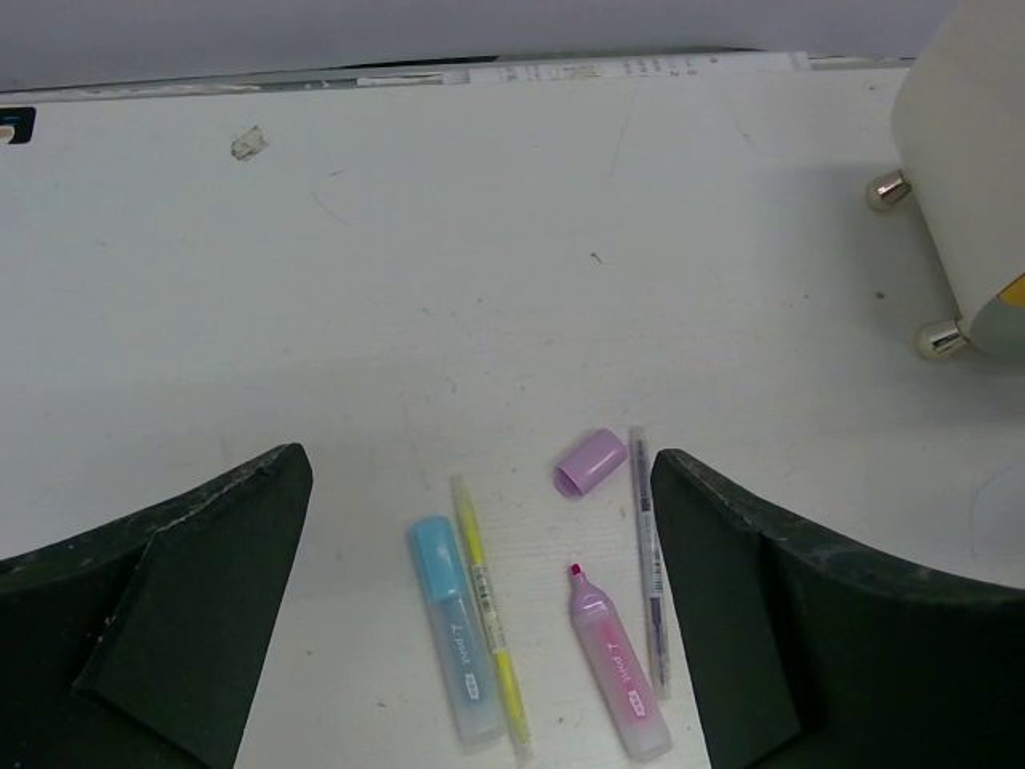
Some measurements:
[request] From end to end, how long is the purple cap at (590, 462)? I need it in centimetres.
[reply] 4.6 cm.
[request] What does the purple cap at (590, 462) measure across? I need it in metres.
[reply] 0.023 m.
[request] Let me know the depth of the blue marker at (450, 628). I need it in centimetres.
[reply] 33.6 cm.
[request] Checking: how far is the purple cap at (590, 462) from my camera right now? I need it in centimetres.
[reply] 36.9 cm.
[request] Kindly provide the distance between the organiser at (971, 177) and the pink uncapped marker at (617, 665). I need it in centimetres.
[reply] 33.7 cm.
